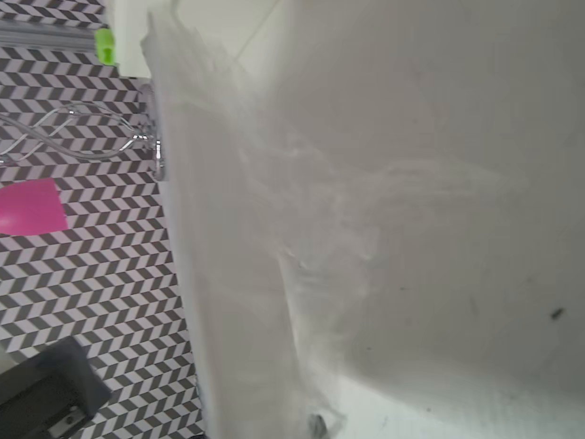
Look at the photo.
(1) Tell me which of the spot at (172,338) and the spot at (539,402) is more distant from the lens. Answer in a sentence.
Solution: Out of the spot at (172,338) and the spot at (539,402), the one further from the camera is the spot at (172,338).
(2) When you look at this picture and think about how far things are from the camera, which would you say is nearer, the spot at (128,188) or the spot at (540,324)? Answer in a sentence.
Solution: For the spot at (128,188) versus the spot at (540,324), closer to the camera is the spot at (540,324).
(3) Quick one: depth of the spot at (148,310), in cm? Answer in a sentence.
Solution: In camera coordinates, the spot at (148,310) has a depth of 69.6 centimetres.
